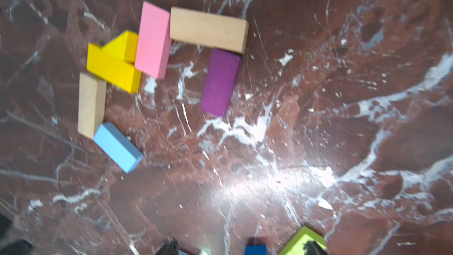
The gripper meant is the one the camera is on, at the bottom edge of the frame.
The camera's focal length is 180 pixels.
Q: Need to align with the yellow block at (117, 71): what's my horizontal and vertical correction?
a) 14.4cm to the right; 6.8cm up
b) 14.4cm to the right; 6.8cm down
c) 14.4cm to the left; 6.8cm up
d) 14.4cm to the left; 6.8cm down
A: c) 14.4cm to the left; 6.8cm up
Q: Need to align with the purple brick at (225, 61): what's my horizontal and vertical correction?
a) 1.7cm to the left; 7.9cm up
b) 1.7cm to the left; 7.9cm down
A: a) 1.7cm to the left; 7.9cm up
Q: What depth would a depth sensor at the camera report for the purple brick?
a) 26.2cm
b) 38.8cm
c) 17.6cm
A: c) 17.6cm
Q: if the hand moves 30cm straight ahead, does it still fall short of the yellow block at (117, 71)
a) Yes
b) No
A: b) No
